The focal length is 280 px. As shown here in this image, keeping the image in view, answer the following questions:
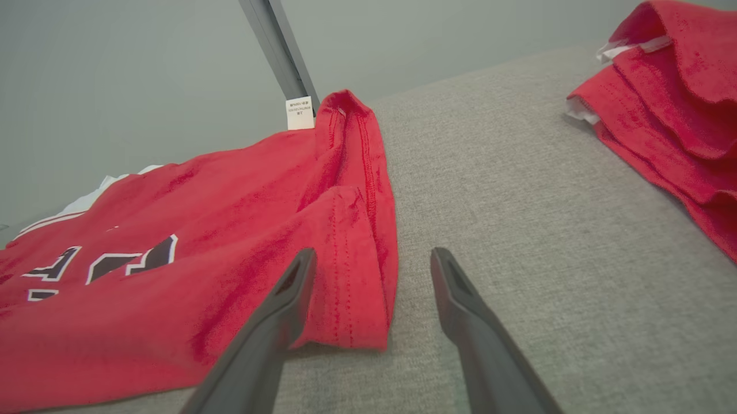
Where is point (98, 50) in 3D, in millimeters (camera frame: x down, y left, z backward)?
(-331, 496, -497)

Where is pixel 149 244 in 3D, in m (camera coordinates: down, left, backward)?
(0.010, 0.152, -0.195)

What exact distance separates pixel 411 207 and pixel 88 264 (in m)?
0.223

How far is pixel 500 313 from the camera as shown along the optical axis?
0.111m

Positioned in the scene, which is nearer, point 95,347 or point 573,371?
point 573,371

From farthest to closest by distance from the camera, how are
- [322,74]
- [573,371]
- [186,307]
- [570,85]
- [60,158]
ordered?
1. [60,158]
2. [322,74]
3. [570,85]
4. [186,307]
5. [573,371]

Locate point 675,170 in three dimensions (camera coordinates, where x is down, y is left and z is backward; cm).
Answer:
(-2.9, -14.8, -13.0)

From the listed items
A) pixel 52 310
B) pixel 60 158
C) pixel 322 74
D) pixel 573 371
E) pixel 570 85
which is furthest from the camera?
pixel 60 158

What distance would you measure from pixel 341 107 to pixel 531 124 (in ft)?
0.499

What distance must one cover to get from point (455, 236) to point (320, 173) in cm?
9.7

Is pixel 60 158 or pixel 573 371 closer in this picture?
pixel 573 371

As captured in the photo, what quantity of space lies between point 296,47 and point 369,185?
475 millimetres

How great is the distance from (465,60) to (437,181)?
49.5 centimetres

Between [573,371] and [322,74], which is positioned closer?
[573,371]

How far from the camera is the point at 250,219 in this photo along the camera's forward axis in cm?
18.6

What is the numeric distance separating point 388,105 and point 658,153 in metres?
0.210

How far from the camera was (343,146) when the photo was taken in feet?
0.700

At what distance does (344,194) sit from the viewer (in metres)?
0.139

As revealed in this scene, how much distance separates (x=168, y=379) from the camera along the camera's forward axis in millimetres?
120

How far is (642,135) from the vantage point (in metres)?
0.148

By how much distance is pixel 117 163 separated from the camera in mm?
659

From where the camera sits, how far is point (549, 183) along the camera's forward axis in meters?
0.150

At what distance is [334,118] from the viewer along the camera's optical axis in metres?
0.232
